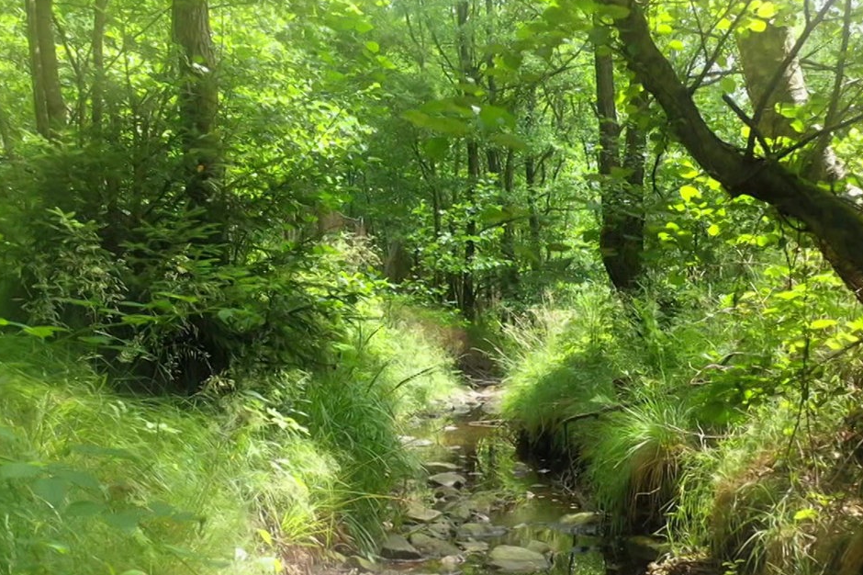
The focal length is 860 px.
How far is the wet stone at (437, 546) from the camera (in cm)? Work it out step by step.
Opposite edges: (409, 536), (457, 553)
Real size ≈ 36.0 cm
Apparent size = √((457 - 409)² + (553 - 536)²) = 51 px
Depth = focal length × real size / apparent size = 860 × 36.0 / 51 = 607.1 cm
